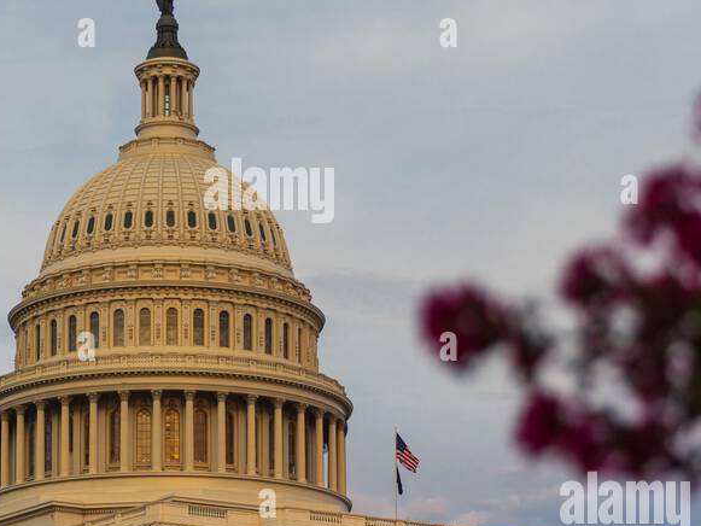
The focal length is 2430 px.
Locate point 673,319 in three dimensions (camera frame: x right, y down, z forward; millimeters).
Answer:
(922, 160, 6954)

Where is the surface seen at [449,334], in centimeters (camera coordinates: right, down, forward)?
(29, 21, 713)

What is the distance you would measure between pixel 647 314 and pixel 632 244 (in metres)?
0.21

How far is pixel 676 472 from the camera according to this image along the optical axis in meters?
7.13

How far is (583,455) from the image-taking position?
23.1ft

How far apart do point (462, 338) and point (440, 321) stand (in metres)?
0.26

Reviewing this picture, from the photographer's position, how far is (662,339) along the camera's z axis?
7000 millimetres

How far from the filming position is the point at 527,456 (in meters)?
7.03

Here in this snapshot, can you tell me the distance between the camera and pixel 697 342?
22.8 feet

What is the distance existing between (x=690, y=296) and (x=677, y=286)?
1.9 inches

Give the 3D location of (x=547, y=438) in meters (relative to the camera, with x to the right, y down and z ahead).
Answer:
(0.56, 0.50, 6.96)

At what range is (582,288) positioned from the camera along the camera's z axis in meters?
7.07

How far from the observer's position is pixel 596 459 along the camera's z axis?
7047 millimetres

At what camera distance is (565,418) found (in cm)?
697

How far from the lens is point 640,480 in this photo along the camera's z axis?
7307mm
